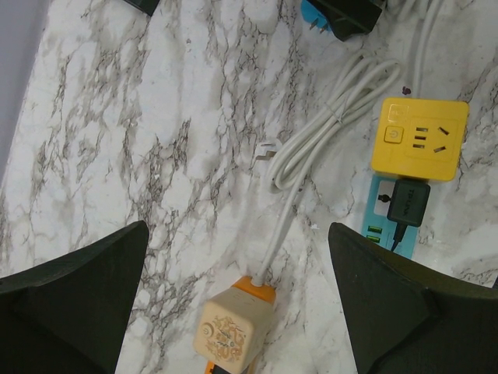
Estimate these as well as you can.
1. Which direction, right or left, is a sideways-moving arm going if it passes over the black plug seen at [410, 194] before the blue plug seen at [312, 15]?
left
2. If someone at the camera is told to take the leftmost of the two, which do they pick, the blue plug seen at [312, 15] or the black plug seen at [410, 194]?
the blue plug
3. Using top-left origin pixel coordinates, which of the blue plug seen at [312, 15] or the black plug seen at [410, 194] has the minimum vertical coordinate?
the blue plug
